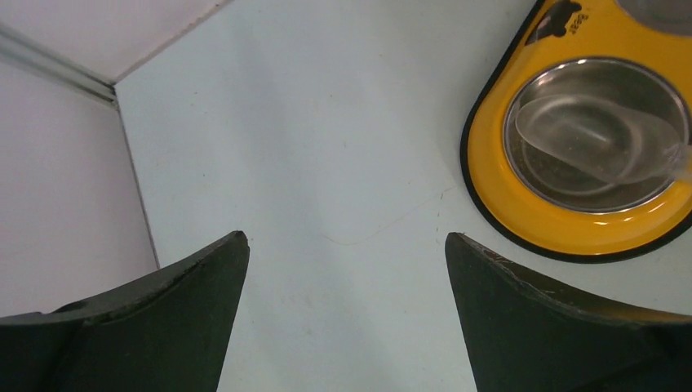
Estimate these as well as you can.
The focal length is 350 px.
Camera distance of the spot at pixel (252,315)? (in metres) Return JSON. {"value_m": 0.411}
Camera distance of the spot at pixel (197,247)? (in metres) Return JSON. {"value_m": 0.451}
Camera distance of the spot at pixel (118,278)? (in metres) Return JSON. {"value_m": 0.454}
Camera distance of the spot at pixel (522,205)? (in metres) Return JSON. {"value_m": 0.312}
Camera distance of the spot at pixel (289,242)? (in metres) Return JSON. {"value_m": 0.413}
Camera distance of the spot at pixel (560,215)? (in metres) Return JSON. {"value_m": 0.297}
